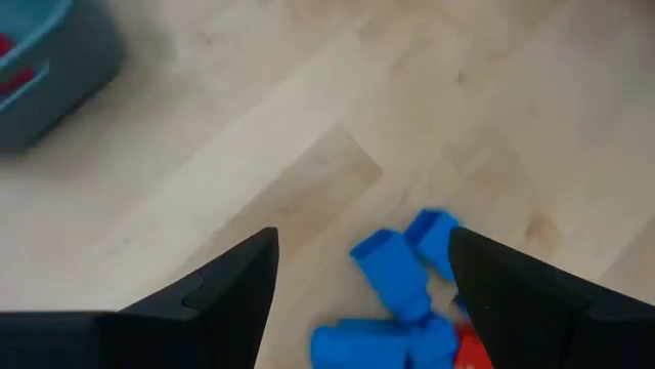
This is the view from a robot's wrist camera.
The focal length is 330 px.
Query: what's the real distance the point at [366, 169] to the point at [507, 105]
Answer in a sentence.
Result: It's about 4.9 inches.
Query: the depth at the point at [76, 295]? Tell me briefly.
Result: Maybe 8.1 inches.
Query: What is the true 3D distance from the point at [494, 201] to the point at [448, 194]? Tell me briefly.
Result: 1.5 inches or so.
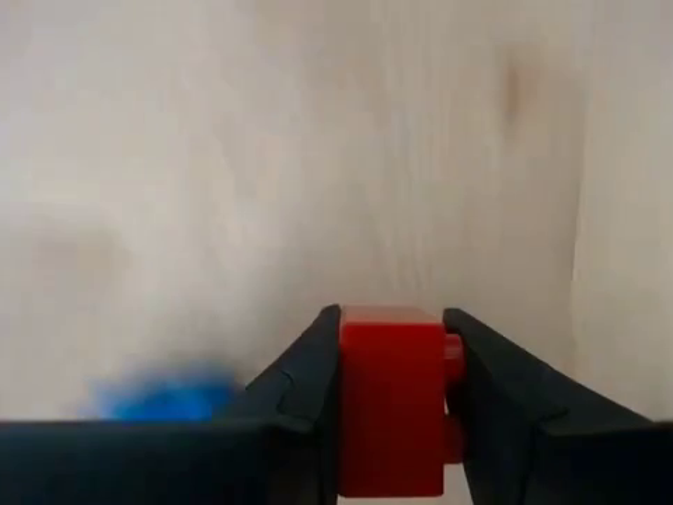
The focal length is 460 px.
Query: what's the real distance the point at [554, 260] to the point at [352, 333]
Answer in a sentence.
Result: It's about 4.1 inches.
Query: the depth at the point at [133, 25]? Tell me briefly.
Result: Maybe 6.0 inches.
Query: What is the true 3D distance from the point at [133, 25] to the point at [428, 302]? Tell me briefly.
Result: 5.3 inches or so.
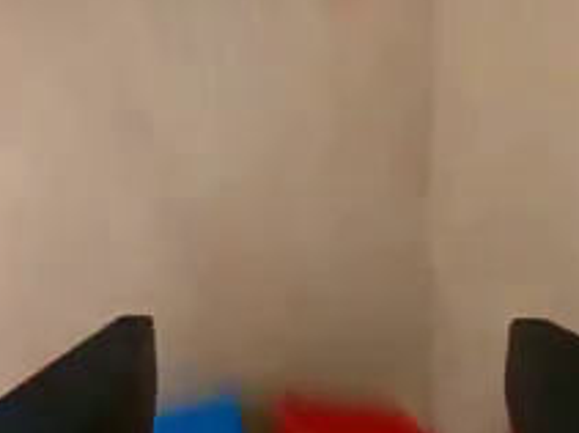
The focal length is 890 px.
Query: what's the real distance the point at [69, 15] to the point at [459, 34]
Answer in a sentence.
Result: It's about 3.9 inches.
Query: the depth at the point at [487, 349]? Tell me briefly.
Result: Maybe 8.9 inches.
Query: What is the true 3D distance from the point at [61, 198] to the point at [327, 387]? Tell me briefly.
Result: 3.2 inches or so.
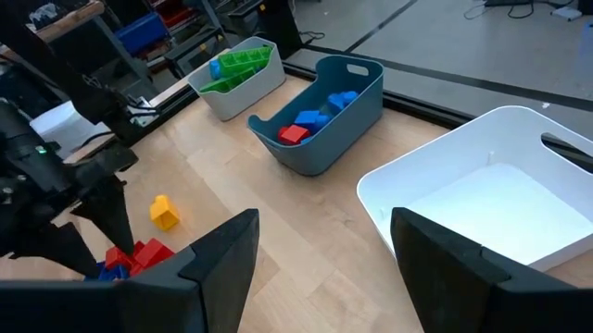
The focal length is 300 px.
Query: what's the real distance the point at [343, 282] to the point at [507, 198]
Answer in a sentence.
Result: It's about 7.8 inches.
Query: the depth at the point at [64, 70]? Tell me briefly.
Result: Maybe 22.3 inches.
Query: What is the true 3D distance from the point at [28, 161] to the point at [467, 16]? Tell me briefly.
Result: 109.8 inches or so.
